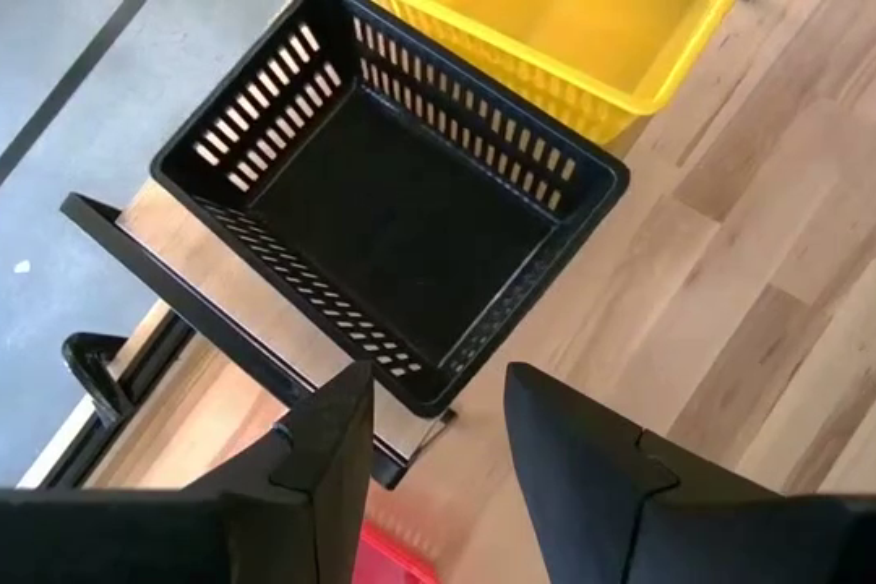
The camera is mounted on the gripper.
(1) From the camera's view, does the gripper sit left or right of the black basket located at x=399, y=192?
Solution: right
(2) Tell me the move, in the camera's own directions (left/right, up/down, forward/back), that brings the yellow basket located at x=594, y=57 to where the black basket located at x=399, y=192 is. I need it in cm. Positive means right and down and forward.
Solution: -9.5, 6.8, -0.7
